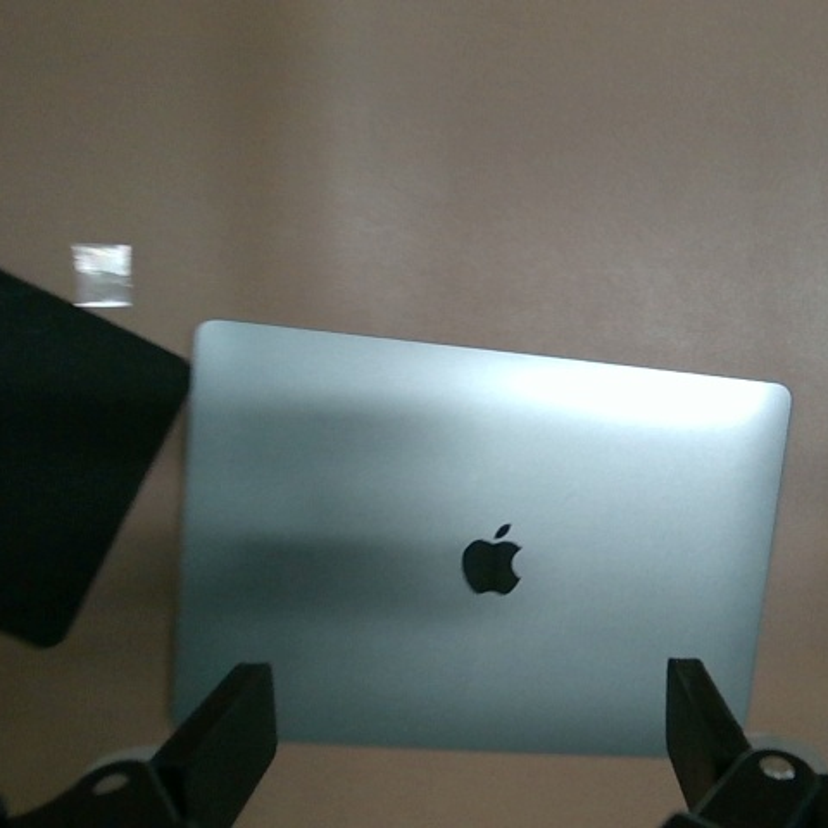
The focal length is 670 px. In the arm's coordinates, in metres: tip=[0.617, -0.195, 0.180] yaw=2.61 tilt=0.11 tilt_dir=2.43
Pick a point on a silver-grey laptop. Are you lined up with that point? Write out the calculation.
Silver-grey laptop: pixel (466, 544)
Spot straight below the gripper: (458, 507)
Error right in the image ≈ 0.004 m
Error up in the image ≈ -0.020 m
Image right, in the arm's axes = (cos(yaw), sin(yaw)) = (cos(2.61), sin(2.61)) = (-0.862, 0.507)
Image up, in the arm's axes = (-sin(yaw), cos(yaw)) = (-0.507, -0.862)
Move = error right · image right + error up · image up = 0.004 · (-0.862, 0.507) + (-0.020) · (-0.507, -0.862) = (0.007, 0.019) m
Target = tip + move = (0.617, -0.195) + (0.007, 0.019) = (0.624, -0.176) m
Distance to move = √(0.007² + 0.019²) = 0.02025 m
Lined up (within 0.02 m)? 0.02025 ≥ 0.02, so no
